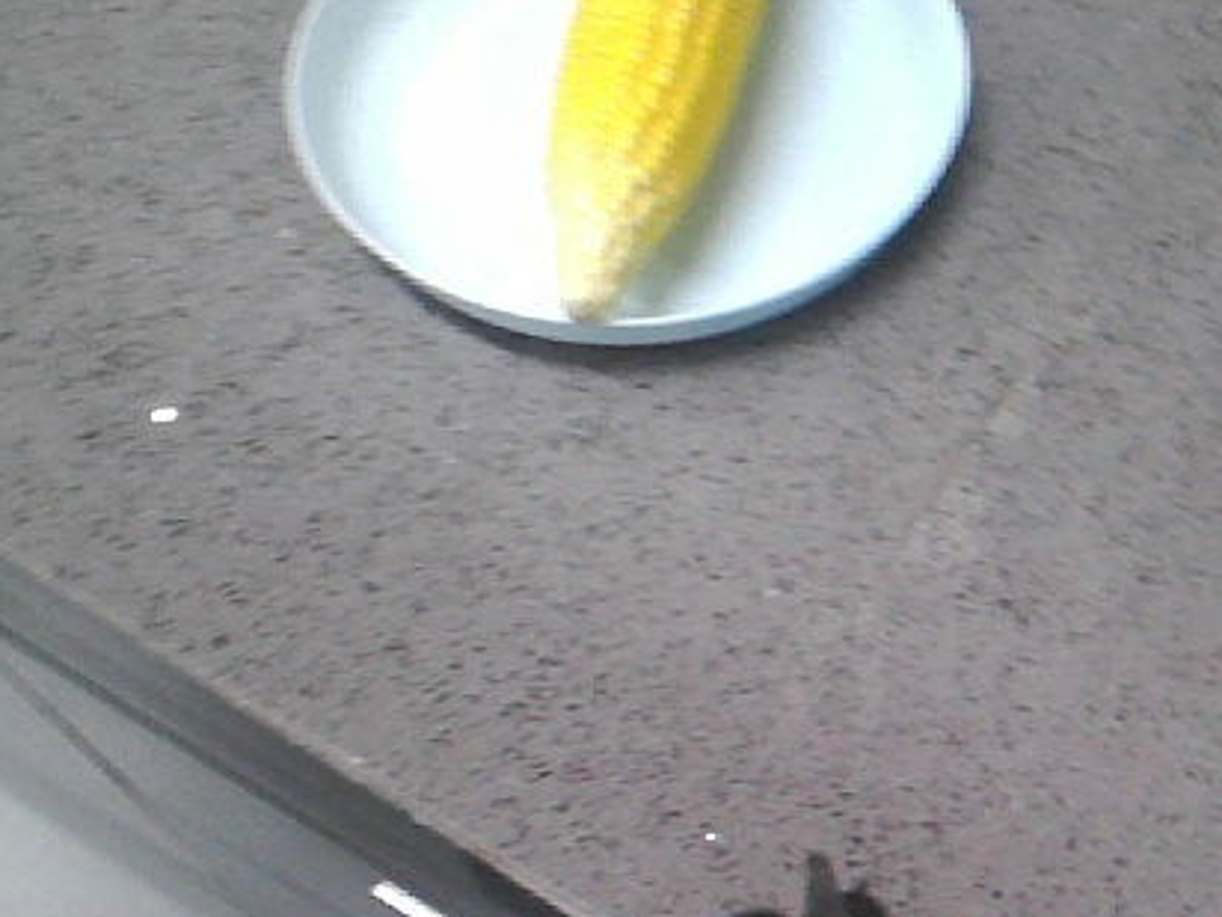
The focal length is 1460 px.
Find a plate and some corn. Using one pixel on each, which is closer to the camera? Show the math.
Plate: pixel (858, 146), depth ~ 41.1 cm
Corn: pixel (648, 90), depth ~ 36.1 cm
Compare the depths: 36.1 < 41.1
Closer: corn
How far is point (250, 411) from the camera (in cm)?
37.0
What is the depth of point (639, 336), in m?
0.366
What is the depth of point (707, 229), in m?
0.397
